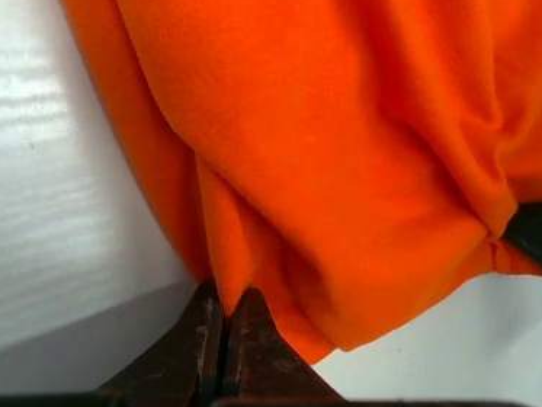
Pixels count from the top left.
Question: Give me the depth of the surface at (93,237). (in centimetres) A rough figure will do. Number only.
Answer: 13

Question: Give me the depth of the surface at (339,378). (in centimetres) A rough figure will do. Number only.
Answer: 18

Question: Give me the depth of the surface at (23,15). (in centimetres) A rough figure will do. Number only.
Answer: 11

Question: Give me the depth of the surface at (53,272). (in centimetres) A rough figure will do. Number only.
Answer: 12

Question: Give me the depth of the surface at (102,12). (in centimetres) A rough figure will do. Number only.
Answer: 12

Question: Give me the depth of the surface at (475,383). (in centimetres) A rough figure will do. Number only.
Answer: 25

